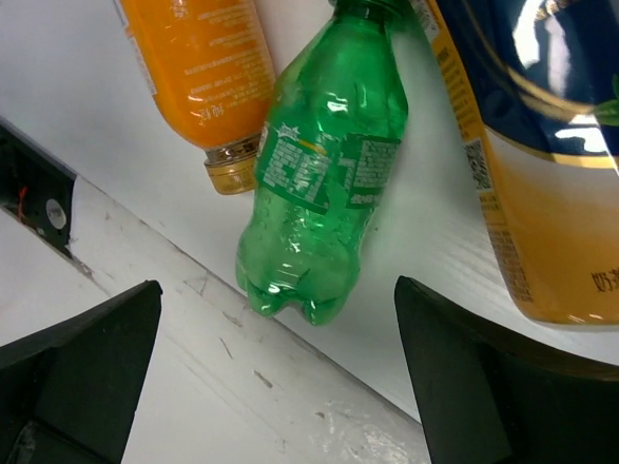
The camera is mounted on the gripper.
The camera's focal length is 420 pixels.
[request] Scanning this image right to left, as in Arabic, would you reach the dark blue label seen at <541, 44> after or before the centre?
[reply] before
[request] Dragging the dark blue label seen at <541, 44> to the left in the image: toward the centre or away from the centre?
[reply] toward the centre
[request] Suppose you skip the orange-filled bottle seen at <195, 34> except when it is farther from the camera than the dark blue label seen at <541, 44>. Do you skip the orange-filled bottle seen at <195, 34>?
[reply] no
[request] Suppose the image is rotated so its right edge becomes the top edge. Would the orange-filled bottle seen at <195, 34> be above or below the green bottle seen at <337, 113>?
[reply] below
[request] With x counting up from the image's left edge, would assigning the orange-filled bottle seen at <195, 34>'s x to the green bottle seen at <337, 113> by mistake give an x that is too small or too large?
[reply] too small
